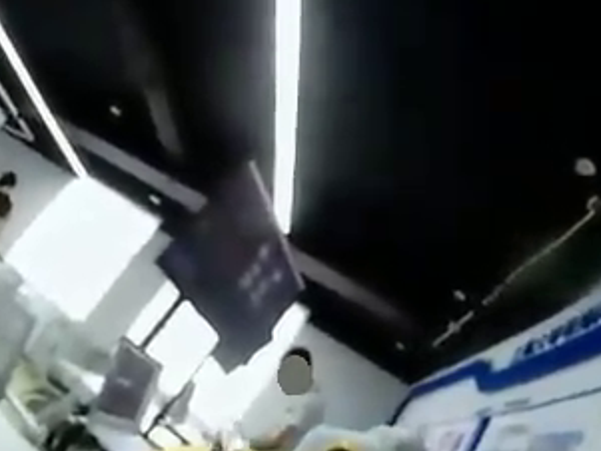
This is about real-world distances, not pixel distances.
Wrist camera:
Length of the straight line joining the spot at pixel (160, 160) and the spot at pixel (396, 318)?
2.79 m

Which of the spot at pixel (352, 176) or the spot at pixel (396, 318) is the shorter distance from the camera?
The spot at pixel (352, 176)

What's the distance to the spot at pixel (444, 210) from the camera position?
2.75 m

